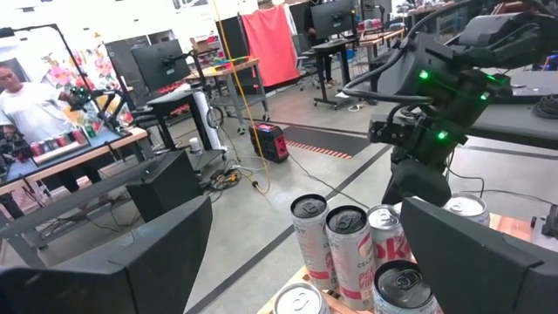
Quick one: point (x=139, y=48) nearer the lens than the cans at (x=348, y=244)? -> no
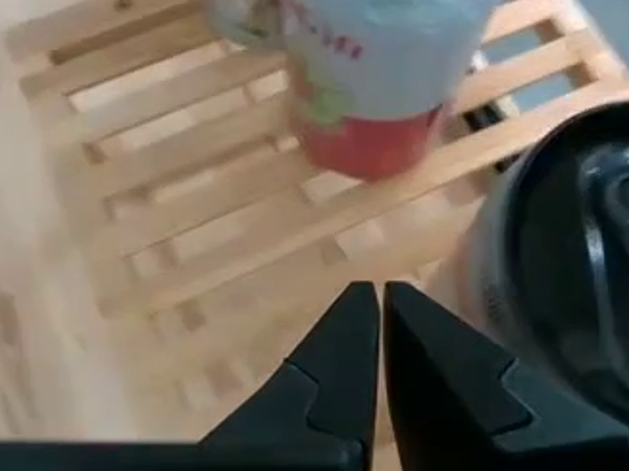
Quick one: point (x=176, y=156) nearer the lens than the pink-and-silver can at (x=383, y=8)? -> no
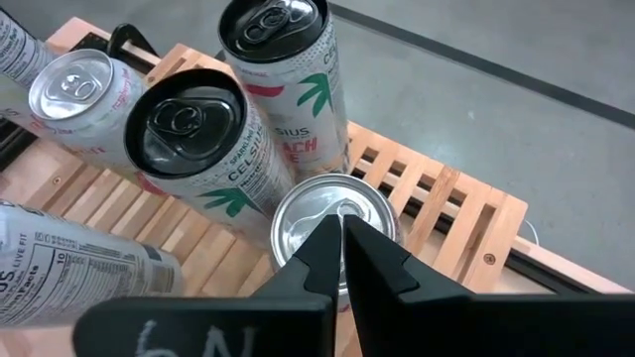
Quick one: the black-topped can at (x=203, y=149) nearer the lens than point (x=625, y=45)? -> yes
